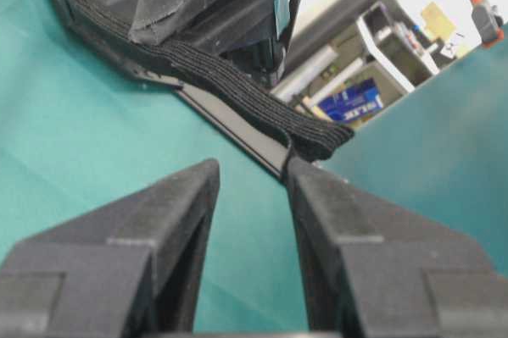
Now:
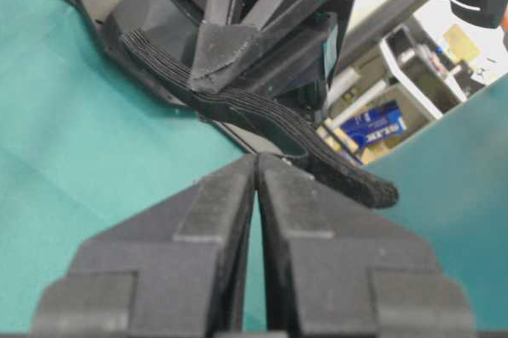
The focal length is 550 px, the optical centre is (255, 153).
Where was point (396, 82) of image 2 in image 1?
[373, 60]
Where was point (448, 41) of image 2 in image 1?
[425, 19]
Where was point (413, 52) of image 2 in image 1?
[390, 29]
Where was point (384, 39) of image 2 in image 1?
[361, 17]
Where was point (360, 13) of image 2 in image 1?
out of view
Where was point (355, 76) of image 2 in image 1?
[333, 54]
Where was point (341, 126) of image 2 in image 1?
[319, 104]
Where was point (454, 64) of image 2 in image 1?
[430, 42]
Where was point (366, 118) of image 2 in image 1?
[344, 96]
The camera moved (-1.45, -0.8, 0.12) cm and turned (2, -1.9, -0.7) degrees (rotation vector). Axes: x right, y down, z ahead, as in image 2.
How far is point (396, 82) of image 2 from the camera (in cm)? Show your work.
Match in image 1: (373, 60)
Lens distortion: small
With the camera's turn undone = (373, 60) rotated by (-2, 1.9, 0.7) degrees = (393, 81)
Shift in x = 393 - 396 = -3 px, too small to triangulate
Depth by eye ~ 242.5 cm
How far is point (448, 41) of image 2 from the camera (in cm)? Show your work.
Match in image 1: (425, 19)
Lens distortion: small
With the camera's turn undone = (425, 19) rotated by (-2, 1.9, 0.7) degrees = (445, 40)
Shift in x = 445 - 448 = -3 px, too small to triangulate
Depth by eye ~ 297.6 cm
